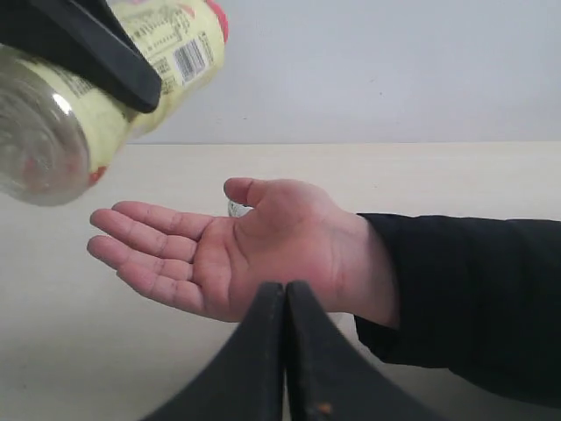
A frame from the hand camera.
### Need depth of the surface at (472, 258) from the camera. Reply in plain English.
From where the picture was taken, the surface at (472, 258) is about 0.215 m away.

### The yellow bottle at (83, 115) is how far from the camera? Reply in plain English. It may not be in the frame, in which case answer 'n/a'.
The distance between the lens and the yellow bottle at (83, 115) is 0.136 m.

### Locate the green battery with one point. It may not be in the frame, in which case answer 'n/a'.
n/a

